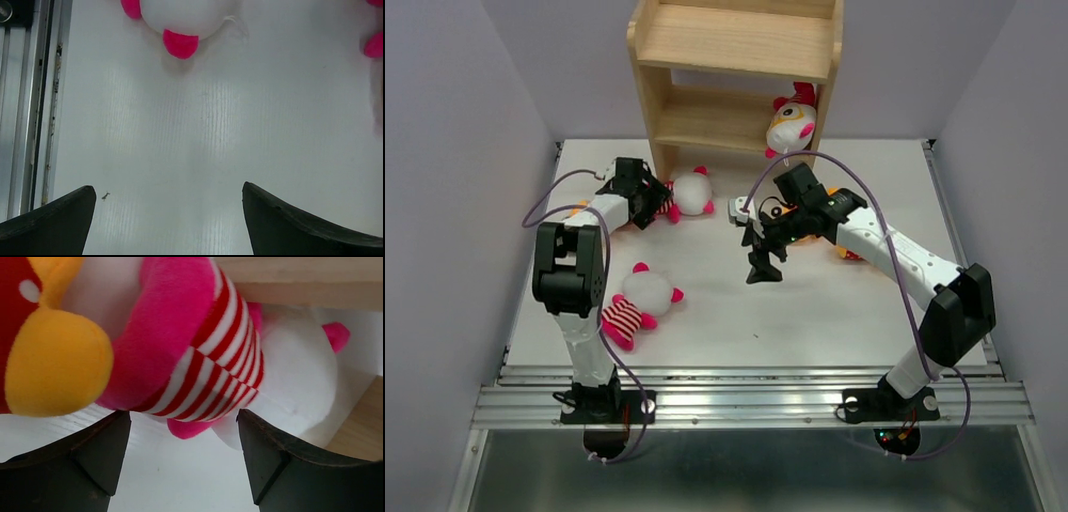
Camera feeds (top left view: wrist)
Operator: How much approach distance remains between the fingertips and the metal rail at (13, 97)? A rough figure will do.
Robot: 8 inches.
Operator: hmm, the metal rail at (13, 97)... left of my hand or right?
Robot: Left.
